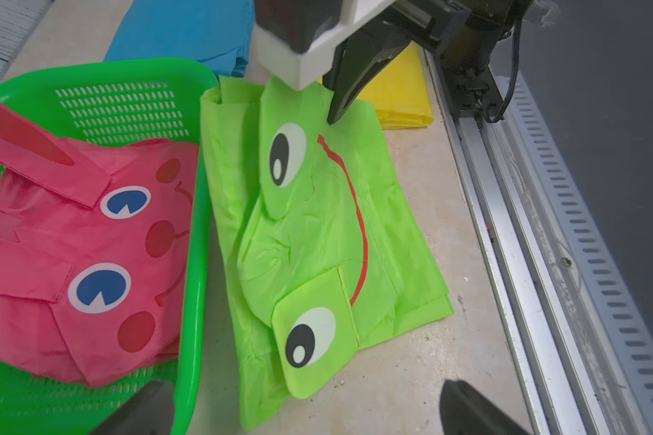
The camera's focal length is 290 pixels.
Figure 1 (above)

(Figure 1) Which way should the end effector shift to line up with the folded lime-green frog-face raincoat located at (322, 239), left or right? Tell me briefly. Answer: Going by the photo, right.
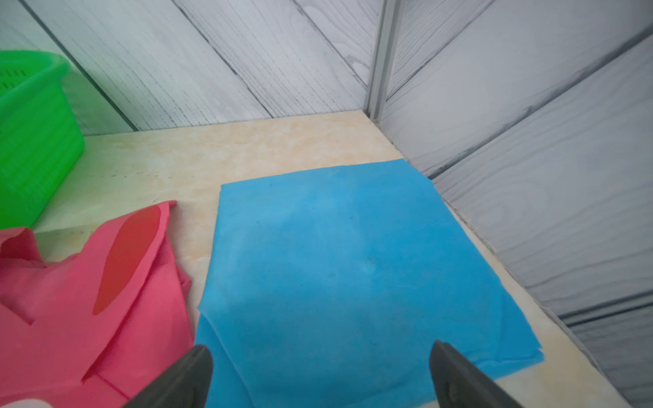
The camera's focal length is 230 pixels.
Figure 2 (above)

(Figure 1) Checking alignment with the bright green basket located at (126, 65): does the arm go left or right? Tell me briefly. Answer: That's left.
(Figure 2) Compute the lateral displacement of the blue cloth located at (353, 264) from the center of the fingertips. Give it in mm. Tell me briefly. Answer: 24 mm to the right, more or less.
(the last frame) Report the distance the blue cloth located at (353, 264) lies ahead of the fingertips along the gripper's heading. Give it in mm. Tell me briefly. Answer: 90 mm more.
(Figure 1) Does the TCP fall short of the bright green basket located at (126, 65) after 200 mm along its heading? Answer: yes
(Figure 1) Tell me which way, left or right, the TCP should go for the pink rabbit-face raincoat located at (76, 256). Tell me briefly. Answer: I'm going with left.
